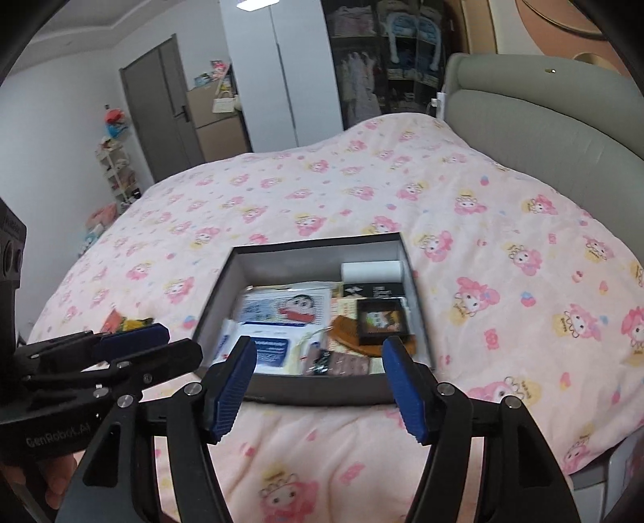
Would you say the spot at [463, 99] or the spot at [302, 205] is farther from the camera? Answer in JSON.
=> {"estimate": "spot at [463, 99]"}
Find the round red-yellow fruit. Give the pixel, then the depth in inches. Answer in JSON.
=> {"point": null, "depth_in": null}
